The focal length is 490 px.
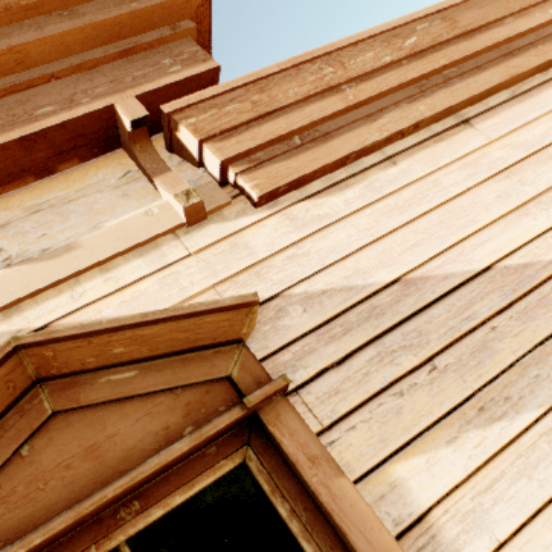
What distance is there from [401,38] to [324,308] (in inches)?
59.8

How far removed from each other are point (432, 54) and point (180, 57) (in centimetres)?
122

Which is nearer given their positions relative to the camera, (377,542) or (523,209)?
(377,542)

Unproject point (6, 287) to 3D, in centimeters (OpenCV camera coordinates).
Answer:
(-94, 4, 160)

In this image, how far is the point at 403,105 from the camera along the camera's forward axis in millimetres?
2362

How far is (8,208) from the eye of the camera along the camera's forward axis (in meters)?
1.85

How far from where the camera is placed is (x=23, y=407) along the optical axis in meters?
1.36

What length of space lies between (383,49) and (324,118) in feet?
1.80

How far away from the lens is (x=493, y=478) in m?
1.45

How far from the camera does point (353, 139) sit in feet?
7.18

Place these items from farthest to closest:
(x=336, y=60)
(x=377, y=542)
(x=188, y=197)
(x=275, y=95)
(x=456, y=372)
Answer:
1. (x=336, y=60)
2. (x=275, y=95)
3. (x=188, y=197)
4. (x=456, y=372)
5. (x=377, y=542)

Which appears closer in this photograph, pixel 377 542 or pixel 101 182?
pixel 377 542

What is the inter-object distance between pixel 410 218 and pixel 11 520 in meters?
1.73

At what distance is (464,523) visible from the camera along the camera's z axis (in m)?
1.36

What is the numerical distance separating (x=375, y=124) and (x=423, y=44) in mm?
575

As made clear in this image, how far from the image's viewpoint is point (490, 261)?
195 centimetres

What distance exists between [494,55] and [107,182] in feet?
6.61

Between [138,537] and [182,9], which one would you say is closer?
[138,537]

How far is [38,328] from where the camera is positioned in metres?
1.55

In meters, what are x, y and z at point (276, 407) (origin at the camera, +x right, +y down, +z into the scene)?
(0.00, 0.40, 1.47)

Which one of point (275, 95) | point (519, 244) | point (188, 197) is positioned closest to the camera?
point (188, 197)

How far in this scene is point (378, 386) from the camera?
158 cm

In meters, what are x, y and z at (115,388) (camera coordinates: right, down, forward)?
(-0.50, 0.35, 1.44)
